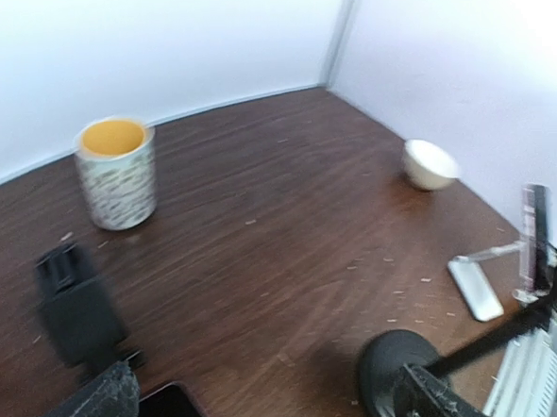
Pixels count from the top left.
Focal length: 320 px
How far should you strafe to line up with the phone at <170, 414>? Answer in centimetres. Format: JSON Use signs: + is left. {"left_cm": 8.7}
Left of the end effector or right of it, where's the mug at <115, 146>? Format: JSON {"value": "left"}
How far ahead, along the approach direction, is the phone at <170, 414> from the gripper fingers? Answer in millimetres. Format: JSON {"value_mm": 89}
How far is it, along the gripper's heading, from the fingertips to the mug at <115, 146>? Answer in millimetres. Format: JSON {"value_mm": 310}
